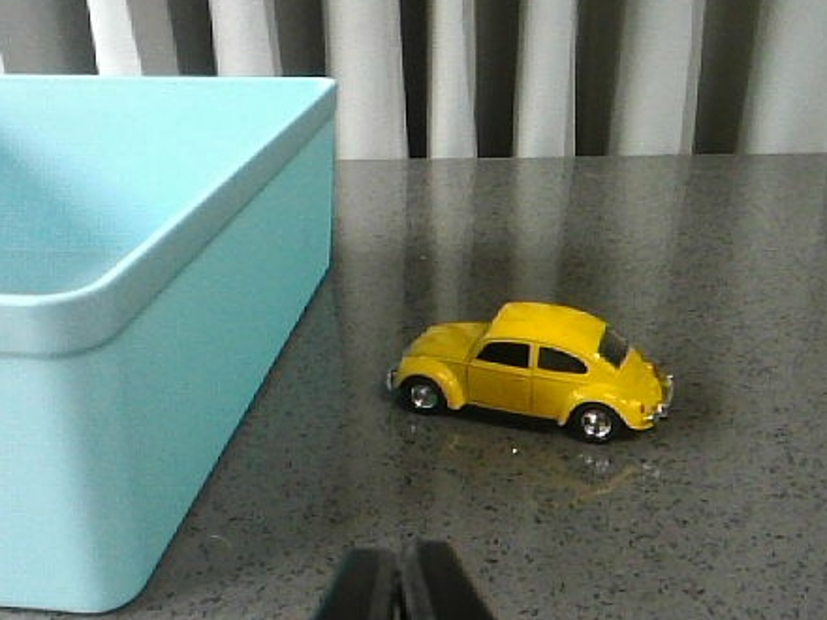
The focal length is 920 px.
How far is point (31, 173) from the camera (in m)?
0.532
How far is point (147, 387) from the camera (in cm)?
25.7
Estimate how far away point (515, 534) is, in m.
0.303
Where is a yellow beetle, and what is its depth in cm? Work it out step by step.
Location: (540, 359)
Opposite edges: (410, 345), (672, 389)
Size in pixels = sqrt((672 - 410)^2 + (389 - 345)^2) = 266 px
True size ≈ 10.5 cm
Distance from the camera = focal length * true size / size in pixels = 920 * 10.5 / 266 = 36.3 cm
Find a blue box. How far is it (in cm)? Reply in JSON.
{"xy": [72, 265], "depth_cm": 52.9}
